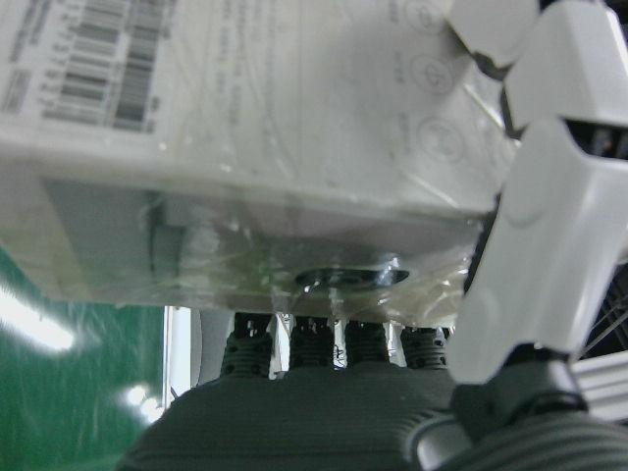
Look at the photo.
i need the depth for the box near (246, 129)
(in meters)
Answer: Around 0.086 meters.
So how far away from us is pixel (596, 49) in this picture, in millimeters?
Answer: Approximately 76 millimeters.
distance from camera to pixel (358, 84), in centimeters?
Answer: Maybe 9.4 centimeters.
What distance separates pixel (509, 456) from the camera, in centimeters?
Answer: Maybe 6.9 centimeters.
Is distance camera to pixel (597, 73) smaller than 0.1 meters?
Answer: yes
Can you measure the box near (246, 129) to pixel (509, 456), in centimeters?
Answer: Best guess: 7.1 centimeters.
